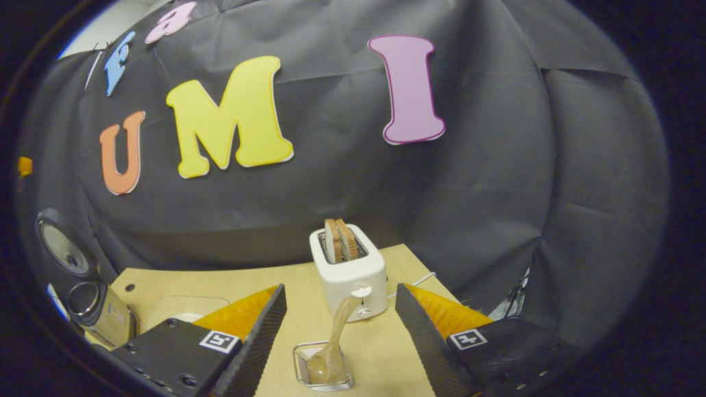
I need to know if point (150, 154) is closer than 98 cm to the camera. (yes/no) yes
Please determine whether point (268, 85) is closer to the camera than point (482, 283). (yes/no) yes
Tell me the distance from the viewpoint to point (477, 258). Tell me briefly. 57.0 cm from the camera.
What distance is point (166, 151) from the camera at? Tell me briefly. The depth is 46.3 cm.
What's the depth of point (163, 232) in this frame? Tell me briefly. Roughly 51.8 cm from the viewpoint.
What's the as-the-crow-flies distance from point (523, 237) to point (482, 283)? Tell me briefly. Close to 21.5 cm.
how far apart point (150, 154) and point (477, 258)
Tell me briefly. Roughly 104.6 cm in a straight line.
